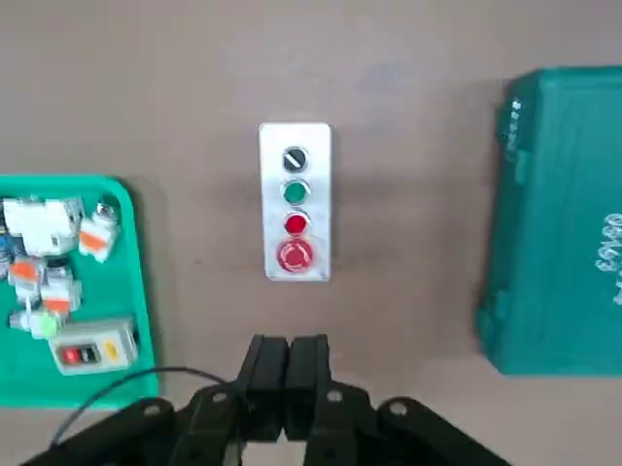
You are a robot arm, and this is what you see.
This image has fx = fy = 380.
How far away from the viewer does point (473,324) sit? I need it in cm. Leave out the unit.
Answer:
50.7
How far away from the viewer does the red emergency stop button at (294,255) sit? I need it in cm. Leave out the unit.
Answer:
40.3
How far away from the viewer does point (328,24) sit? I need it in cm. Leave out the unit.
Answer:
40.9
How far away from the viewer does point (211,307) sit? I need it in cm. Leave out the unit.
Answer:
51.5
